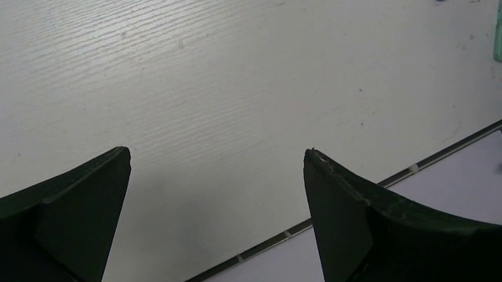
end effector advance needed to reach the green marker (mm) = 215
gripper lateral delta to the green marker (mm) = 316 to the right
